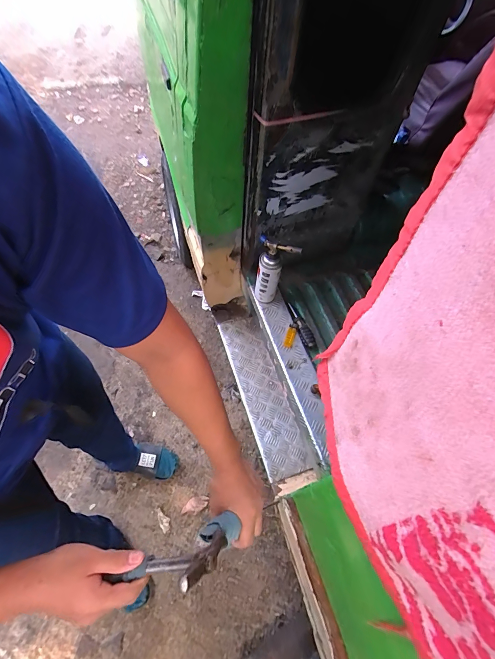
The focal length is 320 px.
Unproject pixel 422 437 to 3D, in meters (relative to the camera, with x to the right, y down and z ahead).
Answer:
(0.126, 0.078, 0.229)

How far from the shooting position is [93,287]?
261 mm

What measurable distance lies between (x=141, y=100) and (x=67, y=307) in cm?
243.5

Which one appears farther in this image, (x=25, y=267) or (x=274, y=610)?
(x=274, y=610)

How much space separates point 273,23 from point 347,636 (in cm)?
96.4

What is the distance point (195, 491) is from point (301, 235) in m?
0.935

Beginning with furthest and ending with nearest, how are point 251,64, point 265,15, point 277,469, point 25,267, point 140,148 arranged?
point 140,148, point 277,469, point 251,64, point 265,15, point 25,267

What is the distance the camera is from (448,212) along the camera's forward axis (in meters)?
0.209

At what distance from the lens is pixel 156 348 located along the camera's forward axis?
1.187ft

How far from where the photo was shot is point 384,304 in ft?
0.959

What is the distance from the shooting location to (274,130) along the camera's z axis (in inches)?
25.24

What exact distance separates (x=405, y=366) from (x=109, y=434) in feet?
3.045

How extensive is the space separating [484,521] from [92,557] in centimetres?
39.4

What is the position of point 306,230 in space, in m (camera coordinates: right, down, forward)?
(0.175, -0.292, 0.937)

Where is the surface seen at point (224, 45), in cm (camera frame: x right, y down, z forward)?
(-4.6, -56.1, 62.6)

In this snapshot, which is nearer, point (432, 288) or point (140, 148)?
point (432, 288)

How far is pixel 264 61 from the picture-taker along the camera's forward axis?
58.1 cm

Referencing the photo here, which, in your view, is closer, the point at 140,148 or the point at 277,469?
the point at 277,469

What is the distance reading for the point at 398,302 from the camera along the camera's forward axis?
26.6 cm

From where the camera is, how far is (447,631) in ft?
0.737

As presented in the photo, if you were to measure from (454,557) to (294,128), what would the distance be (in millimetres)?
722

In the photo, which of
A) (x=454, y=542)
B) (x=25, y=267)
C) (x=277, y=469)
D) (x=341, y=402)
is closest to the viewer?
(x=454, y=542)

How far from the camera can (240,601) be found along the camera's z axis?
97.8 cm
